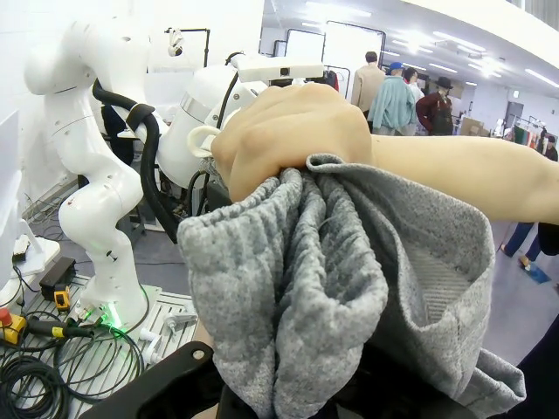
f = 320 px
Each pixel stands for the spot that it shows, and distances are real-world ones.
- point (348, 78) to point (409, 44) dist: 1.8 m
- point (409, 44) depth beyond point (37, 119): 2.3 m
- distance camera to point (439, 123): 3.2 m
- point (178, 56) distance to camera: 2.2 m
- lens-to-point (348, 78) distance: 3.9 m
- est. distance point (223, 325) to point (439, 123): 3.8 m
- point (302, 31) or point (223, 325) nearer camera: Point (223, 325)
